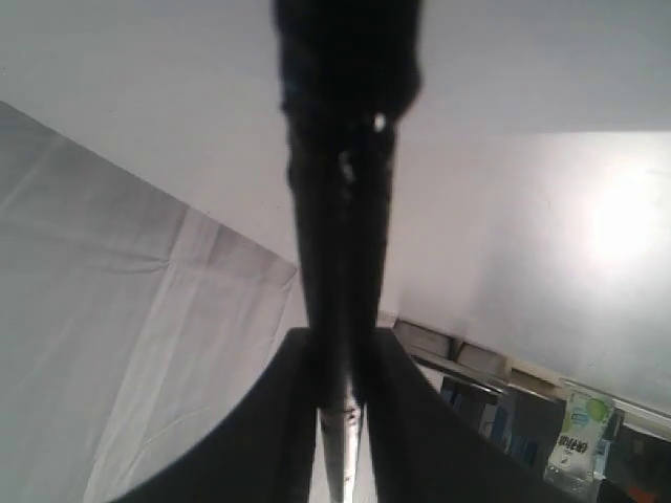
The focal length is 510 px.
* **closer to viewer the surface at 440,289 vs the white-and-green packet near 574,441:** the surface at 440,289
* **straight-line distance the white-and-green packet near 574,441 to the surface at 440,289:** 62.6 centimetres
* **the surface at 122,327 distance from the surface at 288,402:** 49.2 centimetres
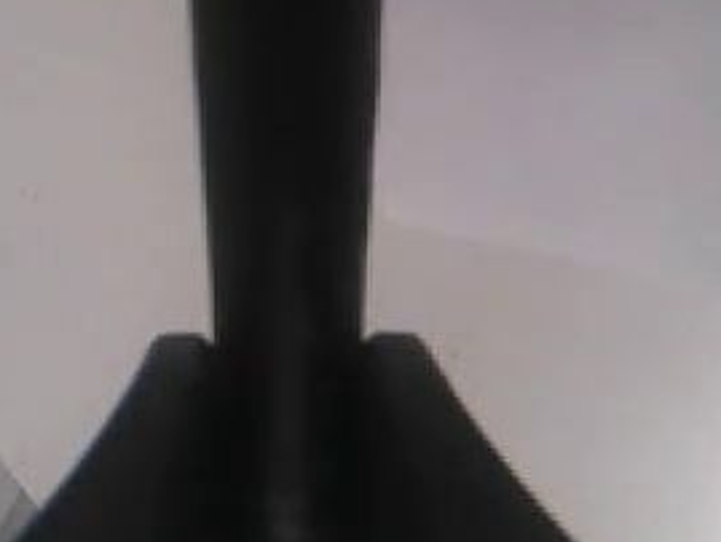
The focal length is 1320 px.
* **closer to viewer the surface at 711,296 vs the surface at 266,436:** the surface at 266,436
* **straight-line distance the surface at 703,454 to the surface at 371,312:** 5.1 centimetres
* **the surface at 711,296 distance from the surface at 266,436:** 6.4 centimetres
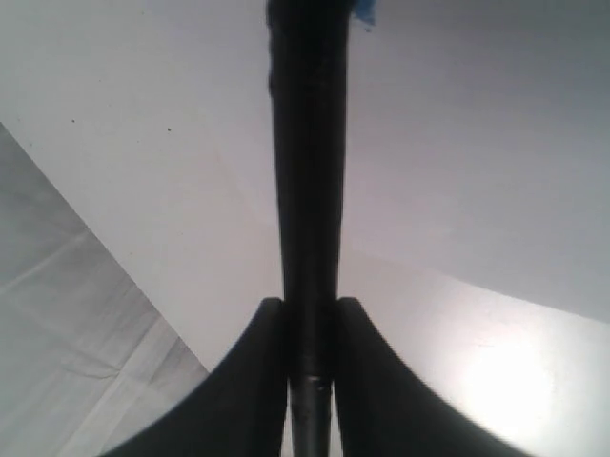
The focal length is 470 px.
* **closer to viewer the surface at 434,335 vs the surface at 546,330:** the surface at 546,330
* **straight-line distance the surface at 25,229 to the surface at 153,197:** 20.9 centimetres
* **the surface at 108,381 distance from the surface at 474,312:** 47.5 centimetres
